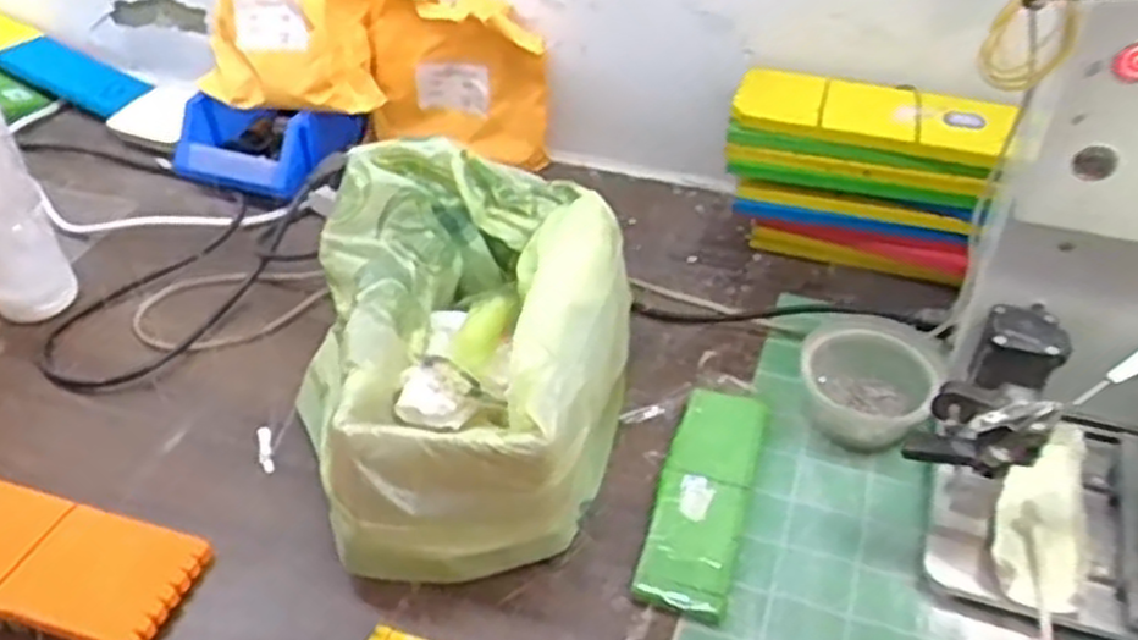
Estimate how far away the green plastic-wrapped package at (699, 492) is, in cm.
64.0
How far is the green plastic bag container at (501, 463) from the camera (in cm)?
66.4
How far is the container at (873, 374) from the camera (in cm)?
68.5
